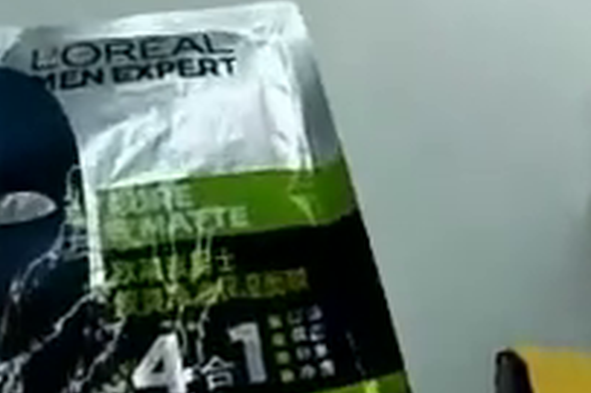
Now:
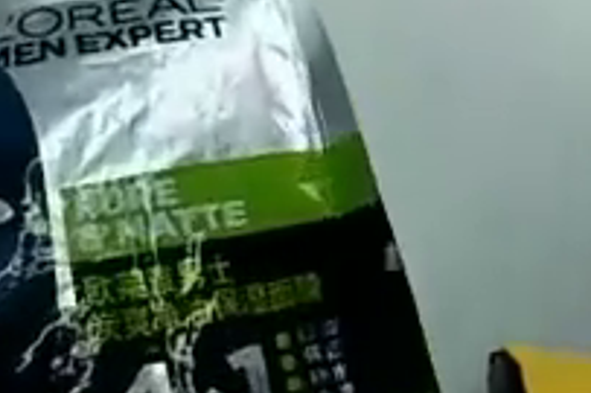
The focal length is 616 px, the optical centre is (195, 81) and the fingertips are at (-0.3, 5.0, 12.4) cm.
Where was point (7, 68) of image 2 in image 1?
[53, 90]
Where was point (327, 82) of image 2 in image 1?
[318, 116]
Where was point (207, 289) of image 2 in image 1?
[214, 275]
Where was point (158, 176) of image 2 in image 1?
[177, 183]
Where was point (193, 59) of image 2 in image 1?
[210, 91]
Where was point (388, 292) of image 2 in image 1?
[364, 288]
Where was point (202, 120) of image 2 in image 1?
[215, 140]
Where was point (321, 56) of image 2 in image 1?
[314, 94]
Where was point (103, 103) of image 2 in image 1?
[133, 123]
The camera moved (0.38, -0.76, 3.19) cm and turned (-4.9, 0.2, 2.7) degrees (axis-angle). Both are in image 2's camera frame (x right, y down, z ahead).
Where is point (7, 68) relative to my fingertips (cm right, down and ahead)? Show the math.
Same point in image 1: (53, 90)
Lens distortion: small
Without the rotation = (53, 90) rotated by (4.9, -0.2, -2.7) degrees = (50, 44)
Parallax in x = 50 − 7 = 43 px
Pixels from centre = 50 − 195 = -145 px
Depth = (focal length × move right − pixels from centre × move ahead) ÷ parallax = (616 × 0.38 − (-145) × 3.19) ÷ 43 = (234.08 − (-462.55)) ÷ 43 = 696.63 ÷ 43 = 16.2 cm
Right of the camera ≈ -5.1 cm
Down from the camera ≈ -0.3 cm
From the fingertips = (right, down, depth) − fingertips = (-5.1, -0.3, 16.2) − (-0.3, 5.0, 12.4) = (-4.8, -5.3, 3.8) cm
Would the fingertips close on that exact spot? no
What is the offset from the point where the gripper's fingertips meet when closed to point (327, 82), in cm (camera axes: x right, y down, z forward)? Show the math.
Same point in image 1: (318, 116)
Lens distortion: small
Without the rotation = (318, 116) rotated by (4.9, -0.2, -2.7) degrees = (316, 58)
Parallax in y = 58 − 82 = -24 px
Pixels from centre = 58 − 81 = -23 px
Depth = (focal length × move down − pixels from centre × move ahead) ÷ parallax = (616 × (-0.76) − (-23) × 3.19) ÷ (-24) = (-468.16 − (-73.37)) ÷ (-24) = -394.79 ÷ (-24) = 16.4 cm
Right of the camera = (x − centre x) × depth ÷ focal length = (327 − 195) × 16.4 ÷ 616 = 3.5 cm
Down from the camera = (y − centre y) × depth ÷ focal length = (82 − 81) × 16.4 ÷ 616 = 0.0 cm
From the fingertips = (right, down, depth) − fingertips = (3.5, 0.0, 16.4) − (-0.3, 5.0, 12.4) = (3.8, -5.0, 4.0) cm
Would the fingertips close on that exact spot? no
